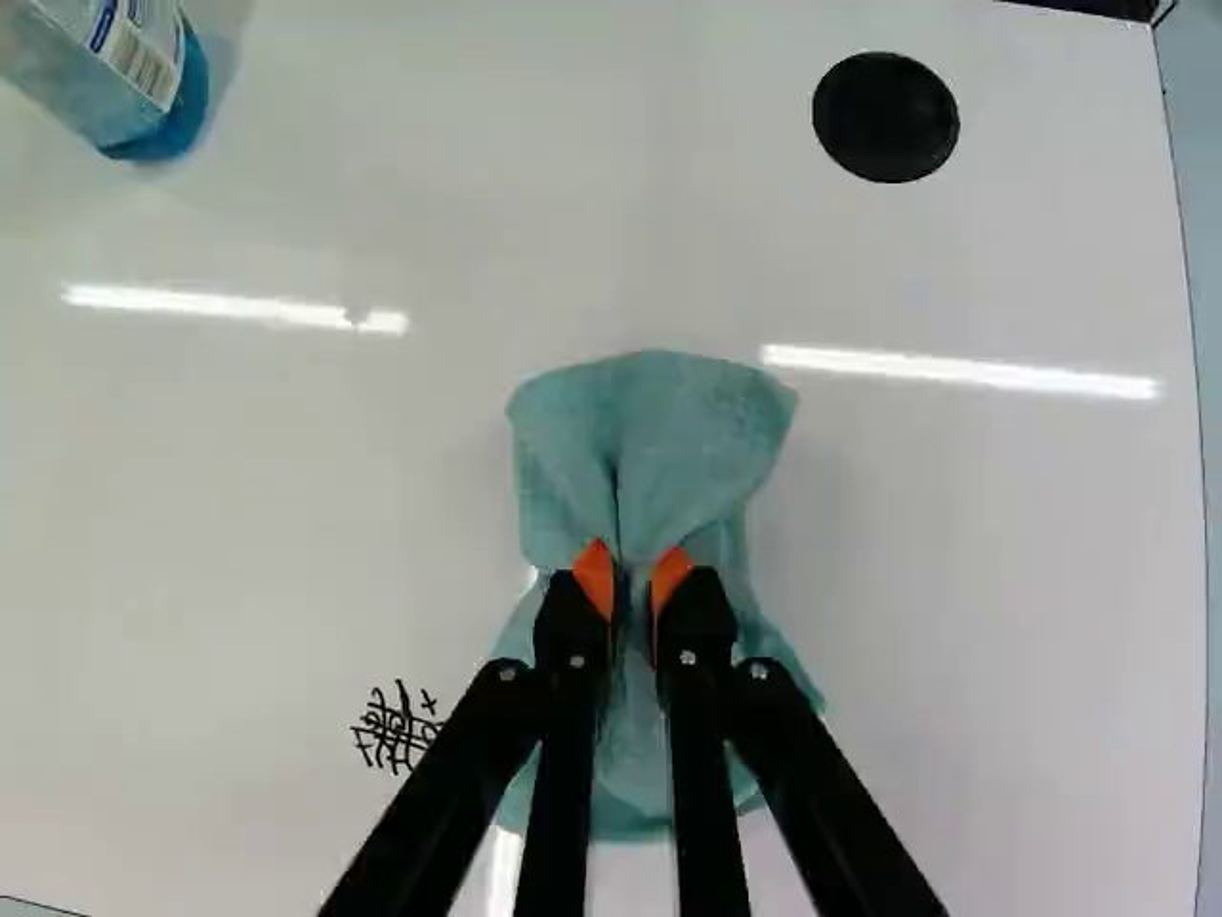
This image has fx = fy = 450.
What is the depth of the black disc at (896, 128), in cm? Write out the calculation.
Real size ≈ 9.0 cm
Edges: (834, 66), (937, 169)
Size in pixels = √((937 - 834)² + (169 - 66)²) = 146 px
Distance = focal length · real size / size in pixels = 450 · 9.0 / 146 = 27.7 cm
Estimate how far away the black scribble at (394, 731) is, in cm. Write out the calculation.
Real size ≈ 4.0 cm
Edges: (375, 767), (411, 700)
Size in pixels = √((411 - 375)² + (767 - 700)²) = 76 px
Distance = focal length · real size / size in pixels = 450 · 4.0 / 76 = 23.7 cm
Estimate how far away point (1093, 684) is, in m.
0.236
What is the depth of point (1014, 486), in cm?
24.9
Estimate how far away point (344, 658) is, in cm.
24.5
